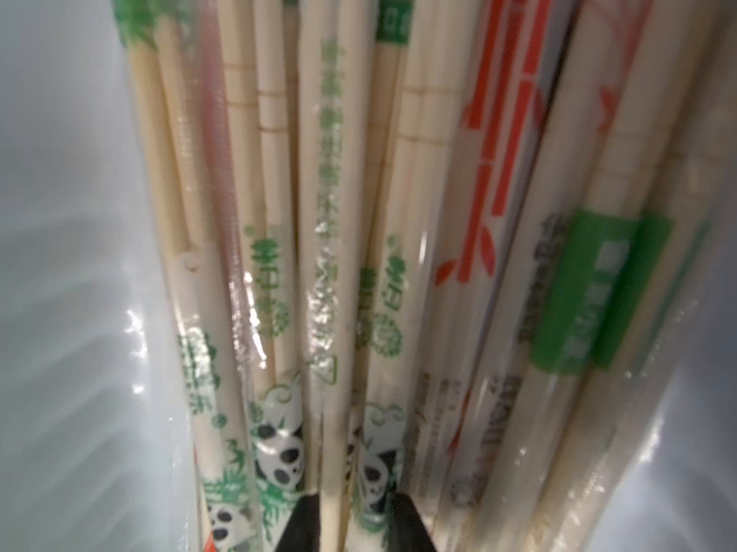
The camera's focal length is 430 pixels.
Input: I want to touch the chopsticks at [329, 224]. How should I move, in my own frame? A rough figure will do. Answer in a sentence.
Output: The fingertips need to go 3 millimeters left, 65 millimeters up and 7 millimeters forward.
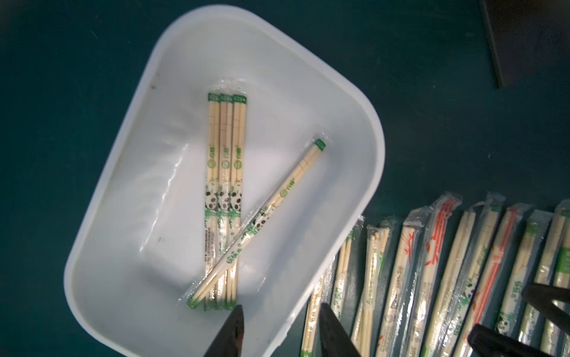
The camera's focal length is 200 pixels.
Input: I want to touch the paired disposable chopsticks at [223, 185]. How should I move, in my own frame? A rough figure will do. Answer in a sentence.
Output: The fingertips need to go 56 millimeters left, 2 millimeters up and 112 millimeters forward.
